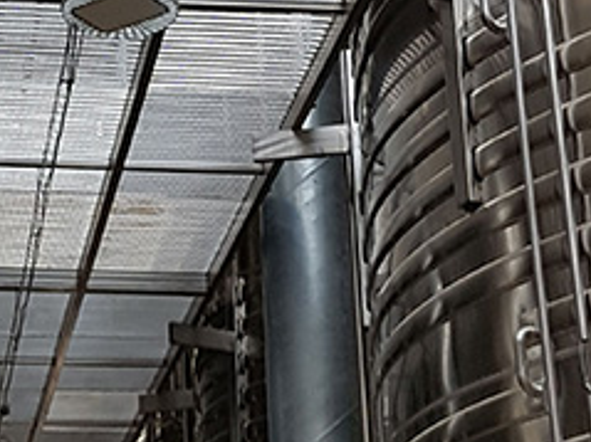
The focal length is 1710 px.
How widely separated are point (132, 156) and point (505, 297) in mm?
4873

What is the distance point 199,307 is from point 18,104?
166 inches

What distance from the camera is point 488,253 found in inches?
238

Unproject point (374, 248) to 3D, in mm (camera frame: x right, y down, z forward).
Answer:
(343, 117, 7588)

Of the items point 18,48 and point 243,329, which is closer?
point 18,48

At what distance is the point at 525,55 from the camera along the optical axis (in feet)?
19.2

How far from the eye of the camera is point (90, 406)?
16930 mm

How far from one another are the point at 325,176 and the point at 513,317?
4.44 metres

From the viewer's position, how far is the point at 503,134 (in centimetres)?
599

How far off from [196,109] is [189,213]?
5.74ft

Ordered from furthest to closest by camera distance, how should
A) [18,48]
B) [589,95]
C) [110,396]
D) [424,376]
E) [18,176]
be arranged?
1. [110,396]
2. [18,176]
3. [18,48]
4. [424,376]
5. [589,95]

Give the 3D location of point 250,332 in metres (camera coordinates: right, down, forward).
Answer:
(-0.30, 0.74, 11.45)

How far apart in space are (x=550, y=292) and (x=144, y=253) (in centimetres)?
689

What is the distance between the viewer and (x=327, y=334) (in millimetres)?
10084

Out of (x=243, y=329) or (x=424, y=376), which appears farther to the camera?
(x=243, y=329)

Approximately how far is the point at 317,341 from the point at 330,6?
2.39 m

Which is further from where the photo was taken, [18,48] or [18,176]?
[18,176]

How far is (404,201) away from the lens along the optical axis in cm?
698

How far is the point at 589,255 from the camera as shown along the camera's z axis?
17.8 ft

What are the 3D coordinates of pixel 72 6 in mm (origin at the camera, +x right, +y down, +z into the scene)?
(-925, -897, 7056)

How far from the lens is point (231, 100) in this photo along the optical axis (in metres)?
9.69

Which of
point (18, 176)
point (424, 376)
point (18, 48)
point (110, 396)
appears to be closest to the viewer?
point (424, 376)

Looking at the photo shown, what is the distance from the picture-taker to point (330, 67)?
30.5 ft
